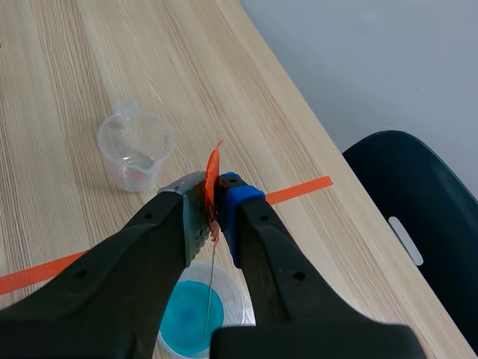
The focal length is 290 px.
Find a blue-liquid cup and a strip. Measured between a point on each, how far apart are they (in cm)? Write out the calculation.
Blue-liquid cup: at (184, 336), depth ~ 34.5 cm
Strip: at (12, 282), depth ~ 32.9 cm
Difference in the image plane ~ 20.6 cm
Depth difference = 34.5 - 32.9 = 1.6 cm
Straight-line distance = sqrt(difference in the image plane**2 + depth difference**2) = sqrt(20.6**2 + 1.6**2) = 20.7 cm
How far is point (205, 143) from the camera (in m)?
0.509
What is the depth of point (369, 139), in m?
0.617
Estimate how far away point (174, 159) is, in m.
0.474
